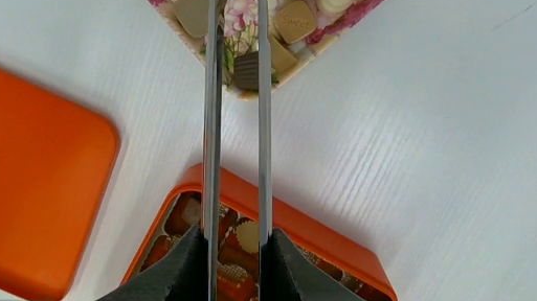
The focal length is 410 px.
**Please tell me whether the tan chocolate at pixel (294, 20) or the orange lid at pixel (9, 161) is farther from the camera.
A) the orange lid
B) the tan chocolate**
A

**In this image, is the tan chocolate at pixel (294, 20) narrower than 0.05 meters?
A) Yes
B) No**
A

